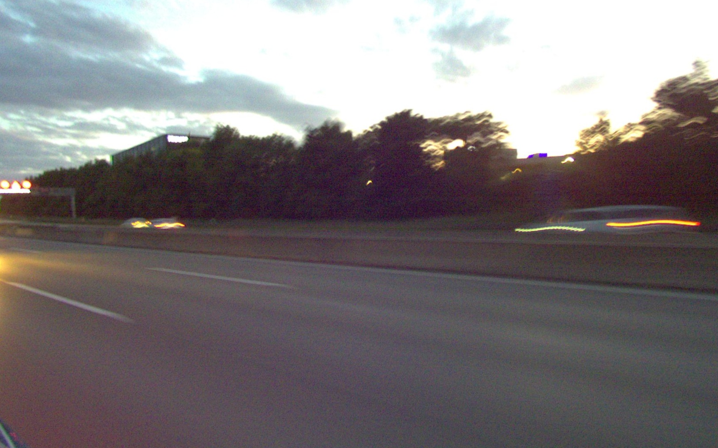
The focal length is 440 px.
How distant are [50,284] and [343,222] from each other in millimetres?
39028

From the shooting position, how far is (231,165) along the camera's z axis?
203ft

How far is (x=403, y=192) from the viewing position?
43104 mm

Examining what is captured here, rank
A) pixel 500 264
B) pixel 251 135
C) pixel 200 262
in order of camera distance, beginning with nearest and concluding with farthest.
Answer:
pixel 500 264, pixel 200 262, pixel 251 135

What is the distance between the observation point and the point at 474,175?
125 ft

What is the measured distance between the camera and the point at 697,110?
27.8 m

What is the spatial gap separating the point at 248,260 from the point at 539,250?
34.1 feet

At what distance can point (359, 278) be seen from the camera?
1087 centimetres

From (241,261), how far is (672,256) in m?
12.8

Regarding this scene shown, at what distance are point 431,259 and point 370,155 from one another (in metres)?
34.3

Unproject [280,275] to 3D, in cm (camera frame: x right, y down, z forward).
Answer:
(-210, 133, 1175)

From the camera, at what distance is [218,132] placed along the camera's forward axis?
68039 mm

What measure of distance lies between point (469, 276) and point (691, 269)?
14.4ft

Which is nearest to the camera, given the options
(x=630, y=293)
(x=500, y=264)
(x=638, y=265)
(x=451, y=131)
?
(x=630, y=293)

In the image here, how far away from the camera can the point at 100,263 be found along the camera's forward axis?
16.0 m

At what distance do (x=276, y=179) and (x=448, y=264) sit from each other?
49.2 m

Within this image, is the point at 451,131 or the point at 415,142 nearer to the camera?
the point at 451,131

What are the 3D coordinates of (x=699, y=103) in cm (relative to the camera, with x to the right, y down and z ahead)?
(2219, -763, 2887)

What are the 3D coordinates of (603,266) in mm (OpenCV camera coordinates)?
(5189, 876, 9433)

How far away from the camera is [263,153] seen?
201 ft

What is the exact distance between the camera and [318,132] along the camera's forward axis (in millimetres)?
51628

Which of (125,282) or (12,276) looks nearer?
(125,282)

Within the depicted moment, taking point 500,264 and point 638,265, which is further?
point 500,264
